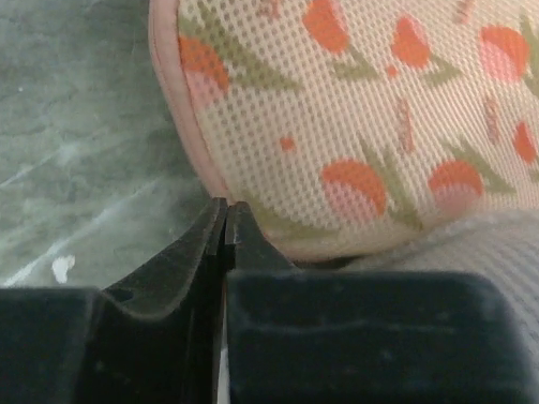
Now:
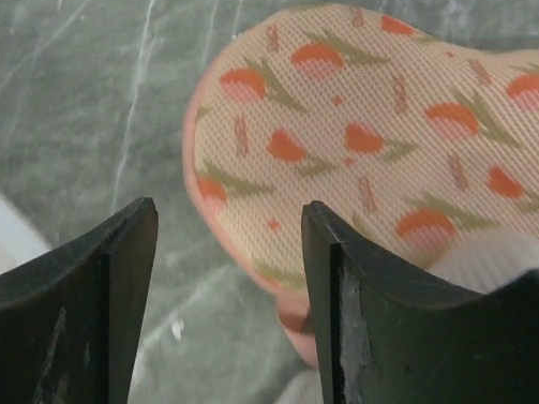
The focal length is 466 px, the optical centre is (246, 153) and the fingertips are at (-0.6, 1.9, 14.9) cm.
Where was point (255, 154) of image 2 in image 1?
[285, 22]
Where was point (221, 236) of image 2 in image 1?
[194, 143]
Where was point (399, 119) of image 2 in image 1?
[452, 31]
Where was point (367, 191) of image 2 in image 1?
[405, 120]
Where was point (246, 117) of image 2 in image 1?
out of view
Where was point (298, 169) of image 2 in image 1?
[335, 66]
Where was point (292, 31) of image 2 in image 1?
out of view
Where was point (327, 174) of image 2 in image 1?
[366, 83]
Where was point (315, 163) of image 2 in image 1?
[356, 62]
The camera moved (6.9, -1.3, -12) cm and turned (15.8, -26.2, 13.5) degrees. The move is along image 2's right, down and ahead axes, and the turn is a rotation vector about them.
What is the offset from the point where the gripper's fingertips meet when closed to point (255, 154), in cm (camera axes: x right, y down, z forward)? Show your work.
In image 1: (285, 22)
Lens distortion: small
Corrected for the turn = (285, 22) rotated by (-15.8, 26.2, -13.5) degrees = (496, 113)
Disparity in x = 496 - 255 = 241 px
Pixels from centre = 496 - 246 = 250 px
Depth = (focal length * move right - pixels from centre * move ahead) / disparity = (466 * 6.9 - 250 * (-12)) / 241 = (3215.4 - (-3000)) / 241 = 6215.4 / 241 = 25.8 cm
Right of the camera = (x - centre x) * depth / focal length = (255 - 246) * 25.8 / 466 = 0.5 cm
Down from the camera = (y - centre y) * depth / focal length = (154 - 153) * 25.8 / 466 = 0.1 cm
Offset = (right, down, depth) - fingertips = (0.5, 0.1, 25.8) - (-0.6, 1.9, 14.9) = (1.1, -1.8, 10.9) cm
Between the fingers? no
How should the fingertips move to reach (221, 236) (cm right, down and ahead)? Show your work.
In image 1: (194, 143)
Lens distortion: small
Corrected for the turn = (194, 143) rotated by (-15.8, 26.2, -13.5) degrees = (431, 265)
Disparity in x = 431 - 221 = 210 px
Pixels from centre = 431 - 246 = 185 px
Depth = (focal length * move right - pixels from centre * move ahead) / disparity = (466 * 6.9 - 185 * (-12)) / 210 = (3215.4 - (-2220)) / 210 = 5435.4 / 210 = 25.9 cm
Right of the camera = (x - centre x) * depth / focal length = (221 - 246) * 25.9 / 466 = -1.4 cm
Down from the camera = (y - centre y) * depth / focal length = (236 - 153) * 25.9 / 466 = 4.6 cm
Offset = (right, down, depth) - fingertips = (-1.4, 4.6, 25.9) - (-0.6, 1.9, 14.9) = (-0.8, 2.7, 11.0) cm
Between the fingers? no
